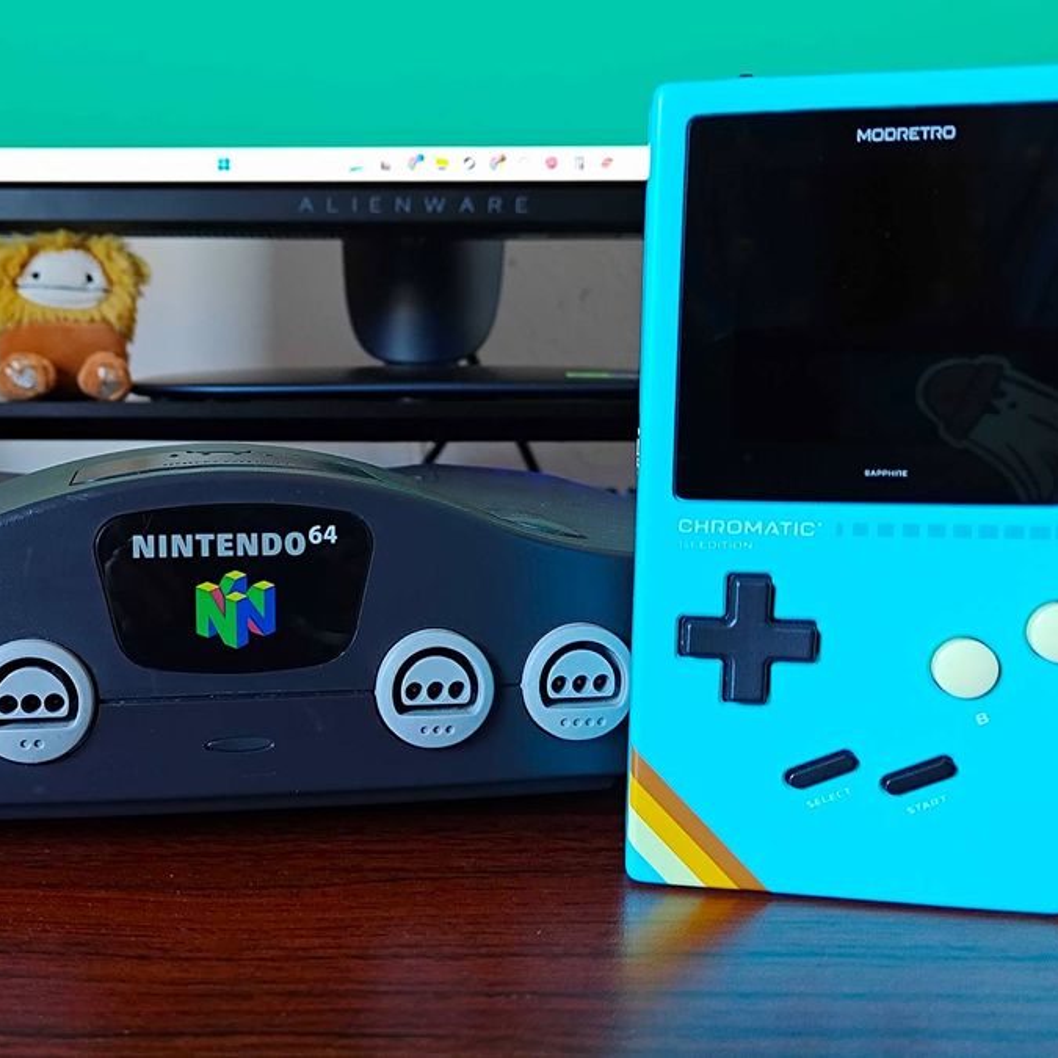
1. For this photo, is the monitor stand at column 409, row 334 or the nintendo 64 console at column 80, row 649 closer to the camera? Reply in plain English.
In the comparison between the monitor stand at column 409, row 334 and the nintendo 64 console at column 80, row 649, the closer to the camera is the nintendo 64 console.
